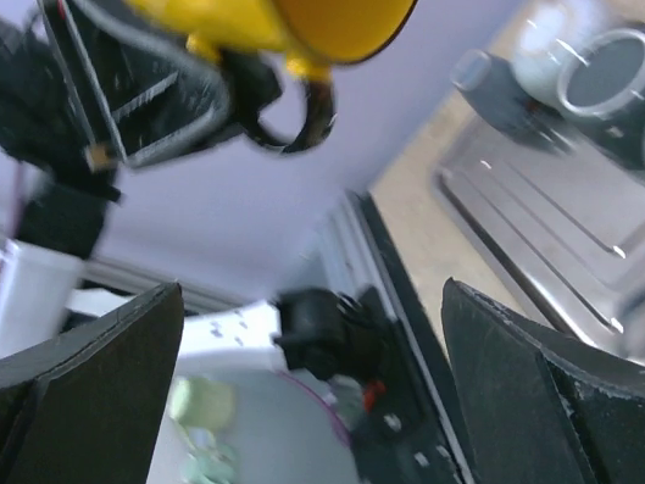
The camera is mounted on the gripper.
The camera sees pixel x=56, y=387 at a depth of 3.0 inches.
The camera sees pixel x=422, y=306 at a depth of 22.5 inches.
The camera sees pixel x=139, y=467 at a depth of 4.4 inches.
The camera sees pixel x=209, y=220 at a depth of 30.4 inches.
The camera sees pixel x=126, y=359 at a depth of 4.1 inches.
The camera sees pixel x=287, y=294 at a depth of 21.1 inches.
